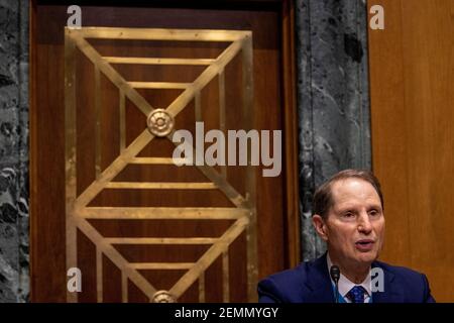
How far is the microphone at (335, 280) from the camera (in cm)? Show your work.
Opposite edges: (335, 265), (335, 302)
Real size across the view ≈ 9.5 cm
Size in the image = 302 - 265 = 37 px
Focal length ≈ 1650 px
Distance from the camera = focal length × real size / size in the image = 1650 × 9.5 / 37 = 423.6 cm
